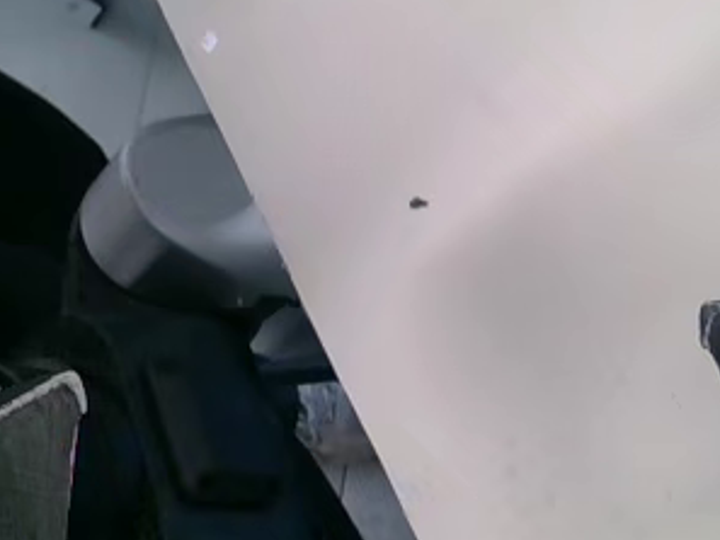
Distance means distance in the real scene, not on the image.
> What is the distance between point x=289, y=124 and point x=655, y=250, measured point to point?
Looks like 4 inches.
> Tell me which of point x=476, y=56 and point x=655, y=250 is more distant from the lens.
It would be point x=476, y=56.
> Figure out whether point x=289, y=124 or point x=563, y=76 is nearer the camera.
Point x=563, y=76 is nearer.
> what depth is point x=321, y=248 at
The camera is 8 inches from point x=321, y=248.
